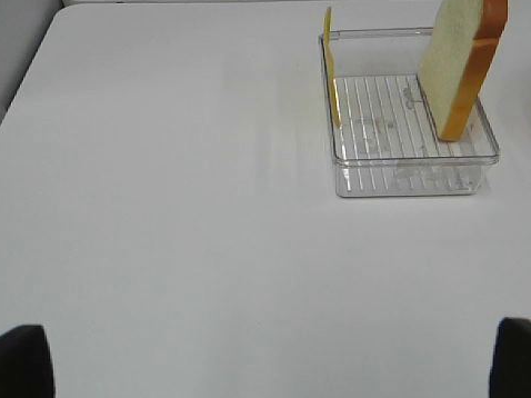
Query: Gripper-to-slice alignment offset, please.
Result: Right by 6.6 inches; up by 2.5 inches.
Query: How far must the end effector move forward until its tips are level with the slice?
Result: 14.7 inches.
